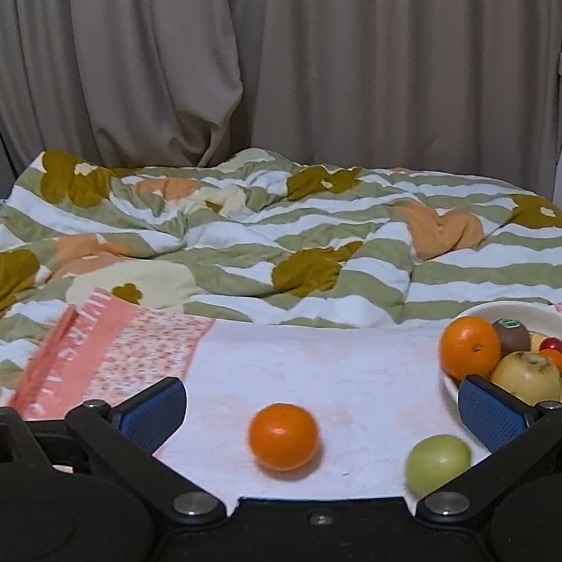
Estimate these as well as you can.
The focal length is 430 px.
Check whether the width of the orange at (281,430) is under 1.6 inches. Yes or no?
No.

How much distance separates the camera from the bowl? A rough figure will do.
About 18 inches.

